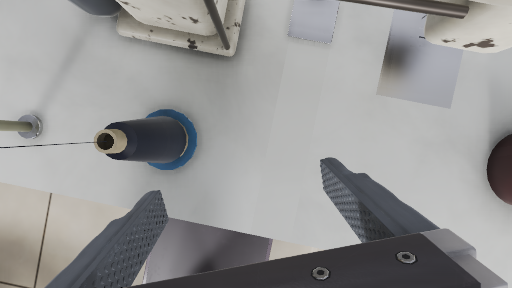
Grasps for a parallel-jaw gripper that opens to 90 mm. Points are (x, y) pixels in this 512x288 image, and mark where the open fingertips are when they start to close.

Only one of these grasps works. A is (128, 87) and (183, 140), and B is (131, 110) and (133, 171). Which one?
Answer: B

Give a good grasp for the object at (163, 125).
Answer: [[131, 110], [133, 171]]

